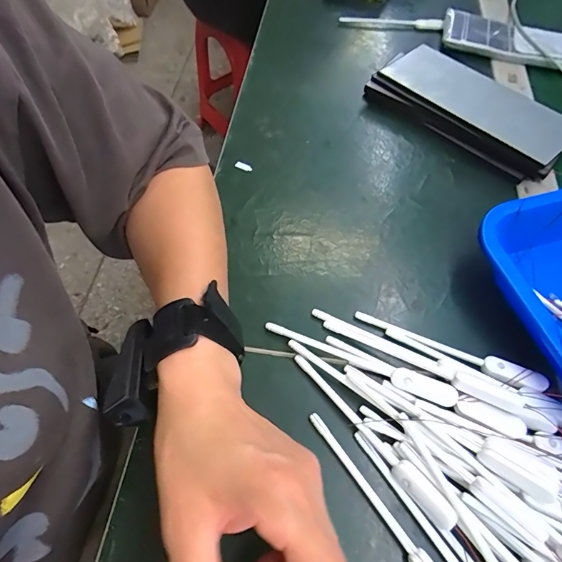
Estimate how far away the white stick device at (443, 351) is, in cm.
30.7
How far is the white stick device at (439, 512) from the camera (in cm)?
27.4
